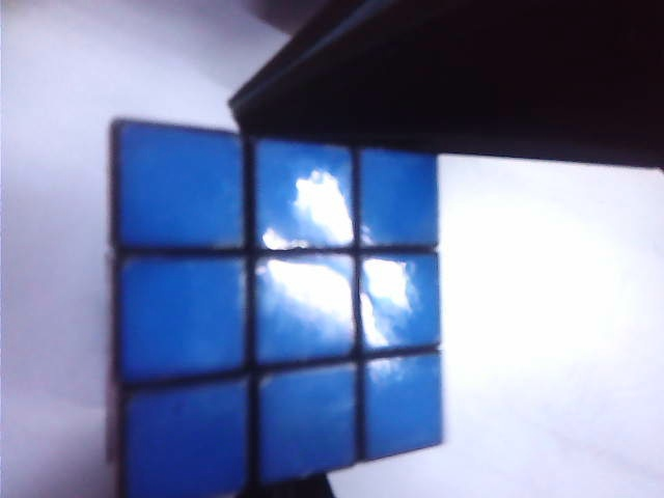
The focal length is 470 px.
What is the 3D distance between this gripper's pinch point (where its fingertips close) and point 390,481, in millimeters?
56

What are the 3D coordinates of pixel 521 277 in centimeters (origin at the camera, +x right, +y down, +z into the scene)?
(7.8, 1.2, 20.5)

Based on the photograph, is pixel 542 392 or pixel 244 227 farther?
pixel 542 392

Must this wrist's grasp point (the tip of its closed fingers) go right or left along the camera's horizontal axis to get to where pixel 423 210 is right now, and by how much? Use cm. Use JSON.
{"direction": "right", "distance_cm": 2.6}

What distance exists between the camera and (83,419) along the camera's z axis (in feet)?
0.37

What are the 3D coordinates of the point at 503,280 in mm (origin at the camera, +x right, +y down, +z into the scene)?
(69, 13, 199)

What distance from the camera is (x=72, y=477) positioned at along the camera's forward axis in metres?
0.11

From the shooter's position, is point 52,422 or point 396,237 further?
point 52,422

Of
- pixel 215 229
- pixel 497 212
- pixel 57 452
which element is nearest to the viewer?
pixel 215 229

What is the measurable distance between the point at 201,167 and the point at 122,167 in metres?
0.01

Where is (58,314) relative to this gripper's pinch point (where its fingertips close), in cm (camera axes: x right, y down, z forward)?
(-6.3, -2.1, 2.6)

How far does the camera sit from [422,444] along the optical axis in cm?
8.5

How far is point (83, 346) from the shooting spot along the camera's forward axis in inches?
4.73

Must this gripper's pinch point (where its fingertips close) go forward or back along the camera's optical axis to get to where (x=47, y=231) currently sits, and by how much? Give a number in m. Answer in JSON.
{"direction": "forward", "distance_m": 0.035}

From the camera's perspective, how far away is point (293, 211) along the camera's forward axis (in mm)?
81

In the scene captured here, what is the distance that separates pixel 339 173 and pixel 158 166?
31 mm

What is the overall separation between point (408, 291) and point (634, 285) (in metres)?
0.20

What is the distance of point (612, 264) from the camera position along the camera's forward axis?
24.0 centimetres

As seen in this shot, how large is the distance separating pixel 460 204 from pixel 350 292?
0.461 ft

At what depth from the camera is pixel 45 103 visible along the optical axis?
148 mm

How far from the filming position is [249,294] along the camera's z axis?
7.6 centimetres

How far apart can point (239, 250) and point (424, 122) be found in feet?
0.14

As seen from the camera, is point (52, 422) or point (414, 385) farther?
point (52, 422)

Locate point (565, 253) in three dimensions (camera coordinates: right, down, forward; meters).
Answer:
(0.108, 0.002, 0.227)

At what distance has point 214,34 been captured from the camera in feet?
0.65

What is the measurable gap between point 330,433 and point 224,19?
0.612 ft

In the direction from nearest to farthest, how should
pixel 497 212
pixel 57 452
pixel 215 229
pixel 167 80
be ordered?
pixel 215 229 < pixel 57 452 < pixel 167 80 < pixel 497 212
